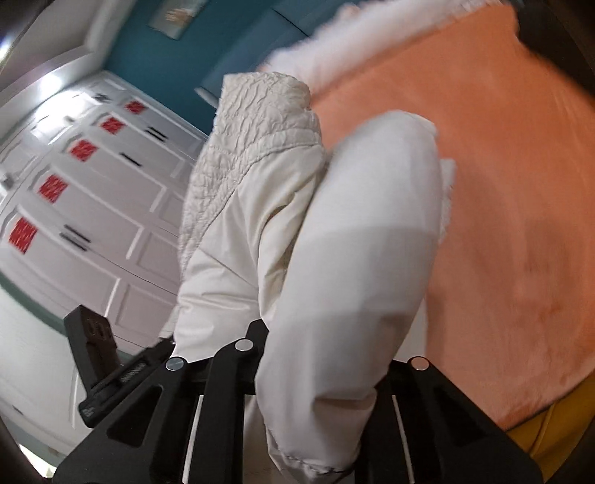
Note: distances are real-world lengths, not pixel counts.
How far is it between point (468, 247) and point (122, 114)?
95.94 inches

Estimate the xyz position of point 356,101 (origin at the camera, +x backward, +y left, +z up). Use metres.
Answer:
(-0.500, -0.154, 0.366)

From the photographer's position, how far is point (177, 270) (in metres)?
1.405

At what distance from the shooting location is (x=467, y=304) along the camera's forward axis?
149 millimetres

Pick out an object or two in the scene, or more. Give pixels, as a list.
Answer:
- orange bedspread (521, 186)
- white jacket (350, 260)

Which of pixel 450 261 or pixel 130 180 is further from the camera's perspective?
pixel 130 180

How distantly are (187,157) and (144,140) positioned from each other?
0.458m

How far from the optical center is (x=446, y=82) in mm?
280

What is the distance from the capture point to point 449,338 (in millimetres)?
148

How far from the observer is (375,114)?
40.6 centimetres

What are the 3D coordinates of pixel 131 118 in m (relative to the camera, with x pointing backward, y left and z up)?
(-1.443, 1.517, 1.122)

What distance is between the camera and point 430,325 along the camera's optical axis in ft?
0.546

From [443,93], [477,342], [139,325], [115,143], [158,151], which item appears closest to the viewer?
[477,342]

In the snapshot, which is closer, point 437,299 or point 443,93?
point 437,299

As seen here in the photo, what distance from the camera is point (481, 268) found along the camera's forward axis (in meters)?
0.152

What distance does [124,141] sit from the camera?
4.419 ft

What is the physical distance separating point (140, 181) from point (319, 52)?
1502 mm

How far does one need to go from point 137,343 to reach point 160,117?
79.13 inches
